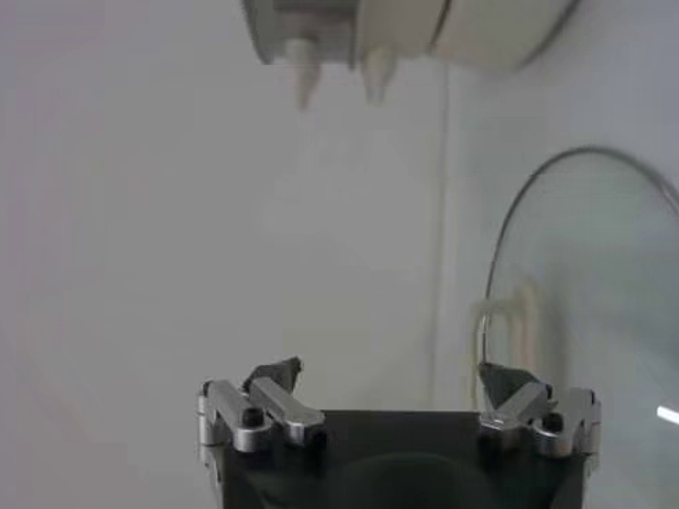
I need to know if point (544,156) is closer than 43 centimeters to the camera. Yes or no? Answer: yes
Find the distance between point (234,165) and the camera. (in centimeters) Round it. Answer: 64 centimeters
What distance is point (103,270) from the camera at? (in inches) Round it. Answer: 26 inches
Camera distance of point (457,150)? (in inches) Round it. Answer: 22 inches
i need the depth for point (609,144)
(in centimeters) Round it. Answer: 26 centimeters
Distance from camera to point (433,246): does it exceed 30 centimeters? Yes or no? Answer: yes
